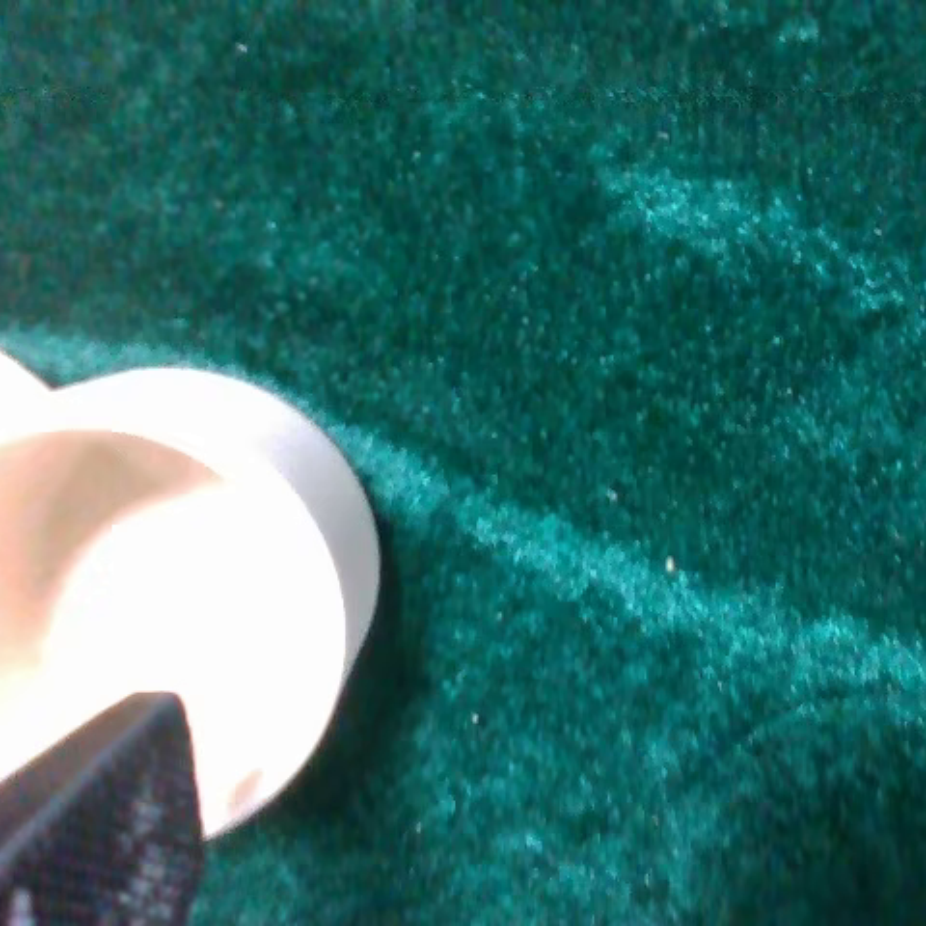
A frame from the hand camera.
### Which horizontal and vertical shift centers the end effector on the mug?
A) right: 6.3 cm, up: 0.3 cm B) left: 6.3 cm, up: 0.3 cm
B

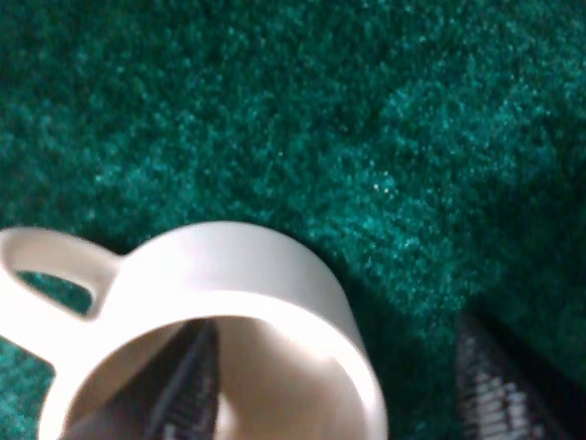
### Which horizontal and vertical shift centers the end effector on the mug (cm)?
left: 0.9 cm, down: 1.1 cm

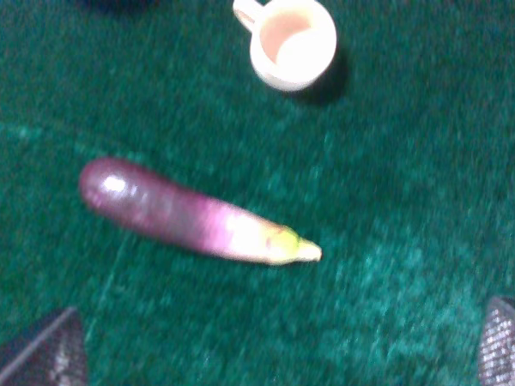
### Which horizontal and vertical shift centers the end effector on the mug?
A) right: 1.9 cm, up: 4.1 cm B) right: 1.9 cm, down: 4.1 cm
A

